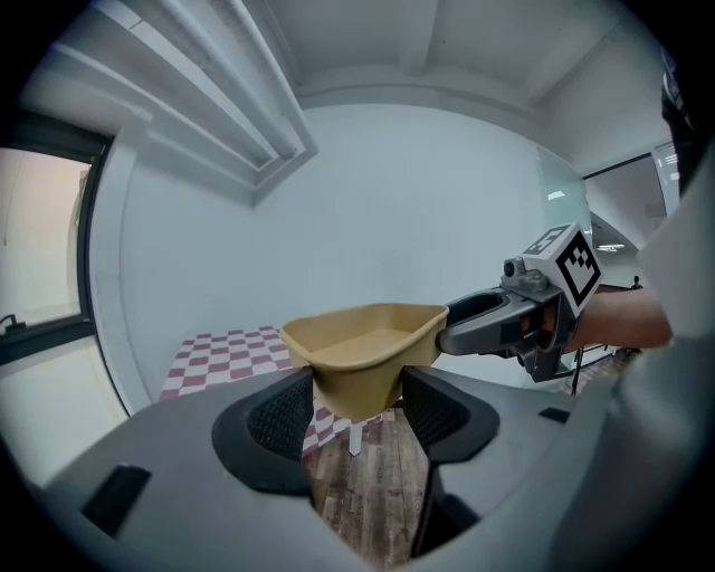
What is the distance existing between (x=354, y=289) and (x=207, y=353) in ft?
2.917

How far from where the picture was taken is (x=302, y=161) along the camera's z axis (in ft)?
3.569

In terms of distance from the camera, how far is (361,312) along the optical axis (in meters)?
0.178

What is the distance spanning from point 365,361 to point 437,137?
4.743 ft

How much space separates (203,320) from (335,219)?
3.482ft

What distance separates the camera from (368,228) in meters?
1.052

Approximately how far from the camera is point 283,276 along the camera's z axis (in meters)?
1.203

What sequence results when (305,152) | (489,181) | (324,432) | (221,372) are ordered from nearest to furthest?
1. (221,372)
2. (324,432)
3. (489,181)
4. (305,152)

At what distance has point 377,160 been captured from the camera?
991 mm

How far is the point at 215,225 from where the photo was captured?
845 mm

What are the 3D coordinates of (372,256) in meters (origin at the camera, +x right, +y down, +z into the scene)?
(0.087, -0.185, 1.065)

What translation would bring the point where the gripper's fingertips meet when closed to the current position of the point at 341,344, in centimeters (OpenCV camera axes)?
(-2.5, 0.3, 4.4)

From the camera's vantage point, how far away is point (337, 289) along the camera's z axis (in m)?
1.148

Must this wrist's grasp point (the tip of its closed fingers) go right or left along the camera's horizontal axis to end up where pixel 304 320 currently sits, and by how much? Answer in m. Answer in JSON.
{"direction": "left", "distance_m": 0.054}

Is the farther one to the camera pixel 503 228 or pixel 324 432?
pixel 503 228

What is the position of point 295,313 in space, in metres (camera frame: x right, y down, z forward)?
(-0.481, 0.214, 1.223)

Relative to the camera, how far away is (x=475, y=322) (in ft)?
0.434

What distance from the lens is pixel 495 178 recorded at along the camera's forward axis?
0.847 metres

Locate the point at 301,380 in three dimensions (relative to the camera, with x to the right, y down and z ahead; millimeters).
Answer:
(-27, 45, 70)

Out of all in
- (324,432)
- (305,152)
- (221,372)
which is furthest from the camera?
(305,152)

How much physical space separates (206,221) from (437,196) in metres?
1.443

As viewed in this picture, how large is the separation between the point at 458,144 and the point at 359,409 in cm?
148.1

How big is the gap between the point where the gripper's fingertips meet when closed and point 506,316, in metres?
0.121

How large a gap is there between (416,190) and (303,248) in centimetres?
85.8

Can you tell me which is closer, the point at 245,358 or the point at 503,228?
the point at 245,358

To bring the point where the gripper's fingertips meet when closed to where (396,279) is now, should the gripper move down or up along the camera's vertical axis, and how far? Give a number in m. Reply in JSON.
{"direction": "up", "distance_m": 0.087}

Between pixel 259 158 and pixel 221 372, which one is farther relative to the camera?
pixel 259 158
